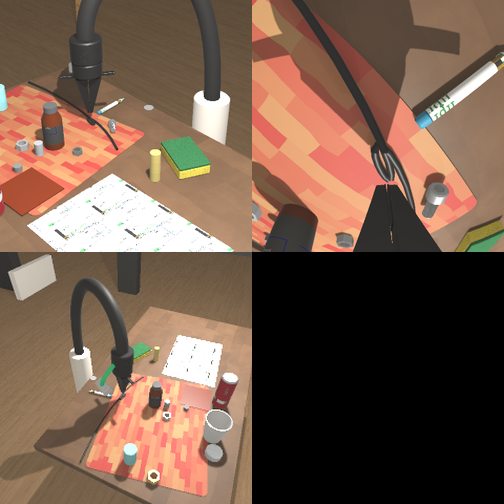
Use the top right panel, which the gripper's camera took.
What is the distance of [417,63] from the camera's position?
9.3cm

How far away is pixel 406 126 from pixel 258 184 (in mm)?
153

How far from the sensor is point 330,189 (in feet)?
0.42

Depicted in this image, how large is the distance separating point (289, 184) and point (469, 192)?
0.586 ft

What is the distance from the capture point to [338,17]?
8.0 cm

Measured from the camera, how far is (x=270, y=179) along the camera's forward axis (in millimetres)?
123

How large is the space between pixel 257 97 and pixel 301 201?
10.5 cm

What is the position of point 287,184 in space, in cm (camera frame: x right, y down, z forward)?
(-8.3, 5.3, 12.5)

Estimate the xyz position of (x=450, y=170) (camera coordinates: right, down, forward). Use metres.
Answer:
(0.063, 0.037, 0.127)

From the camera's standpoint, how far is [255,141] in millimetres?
106

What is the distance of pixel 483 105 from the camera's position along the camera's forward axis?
0.11 m

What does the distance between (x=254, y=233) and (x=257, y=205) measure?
11.1cm

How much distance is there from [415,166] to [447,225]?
0.398 ft

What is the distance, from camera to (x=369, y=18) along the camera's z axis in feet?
0.27

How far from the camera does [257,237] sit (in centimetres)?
17.8

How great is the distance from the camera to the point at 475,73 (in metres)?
0.09

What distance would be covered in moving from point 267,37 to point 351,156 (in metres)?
0.10

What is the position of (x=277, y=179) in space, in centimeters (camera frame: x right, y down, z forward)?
(-9.2, 4.9, 12.3)
